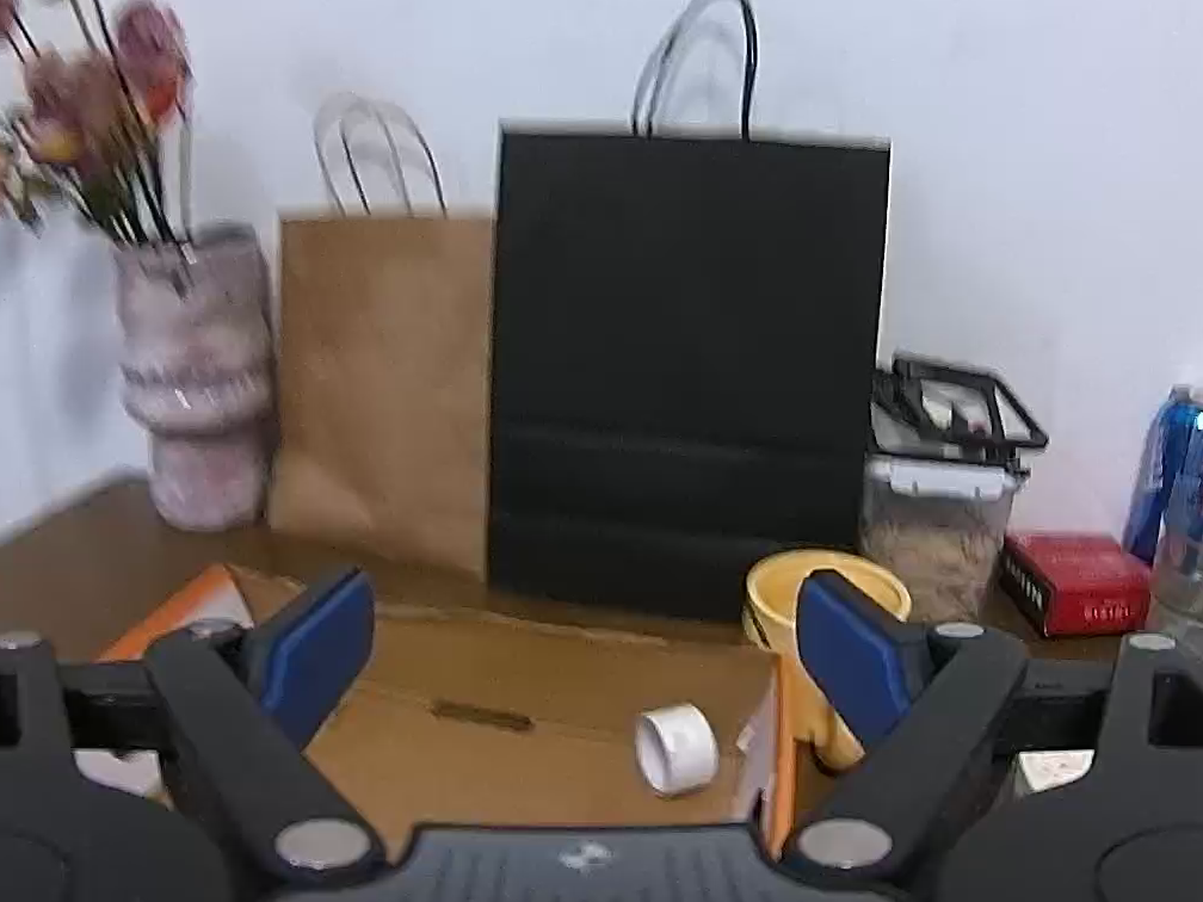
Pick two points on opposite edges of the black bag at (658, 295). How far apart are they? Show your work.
Physical size ≈ 24.9 cm
Edge pixels: (494, 286), (877, 309)
Size in the image = √((877 − 494)² + (309 − 286)²) = 384 px
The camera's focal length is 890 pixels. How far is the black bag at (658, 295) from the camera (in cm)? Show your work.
Distance from the camera = focal length × physical size / size in the image = 890 × 24.9 / 384 = 57.7 cm
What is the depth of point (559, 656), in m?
0.463
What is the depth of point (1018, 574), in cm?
60.4
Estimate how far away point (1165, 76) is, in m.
0.538
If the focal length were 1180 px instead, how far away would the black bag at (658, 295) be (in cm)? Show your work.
Distance from the camera = focal length × physical size / size in the image = 1180 × 24.9 / 384 = 76.5 cm
